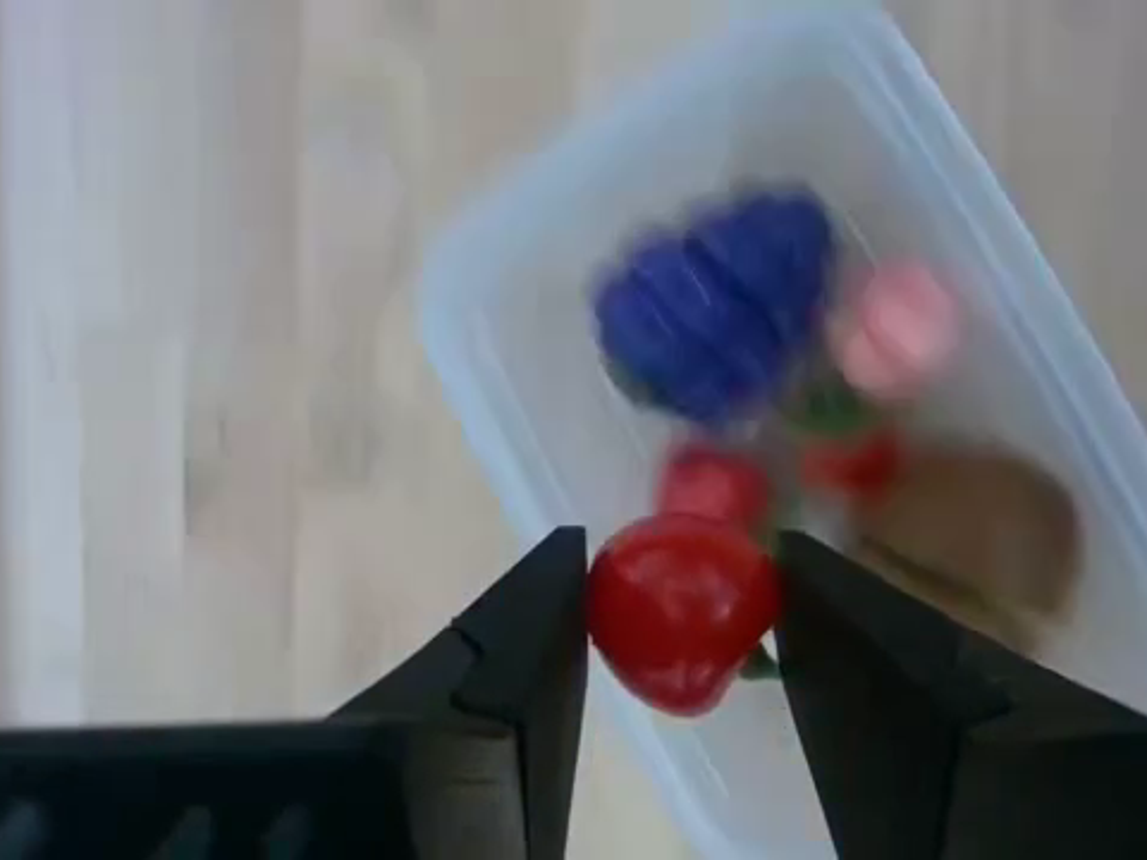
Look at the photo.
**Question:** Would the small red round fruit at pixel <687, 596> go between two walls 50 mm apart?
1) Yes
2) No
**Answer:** 1)

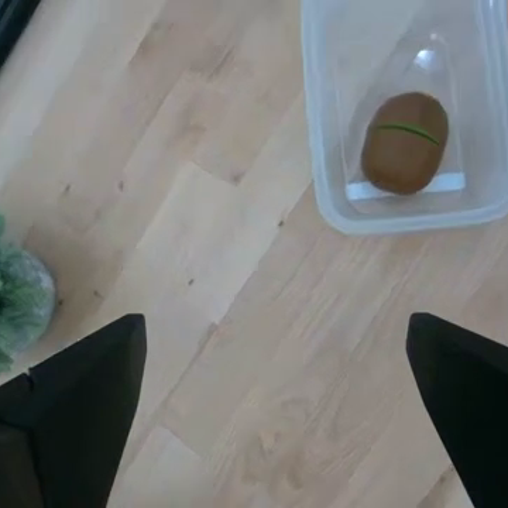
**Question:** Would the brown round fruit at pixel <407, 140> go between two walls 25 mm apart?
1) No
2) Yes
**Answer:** 1)

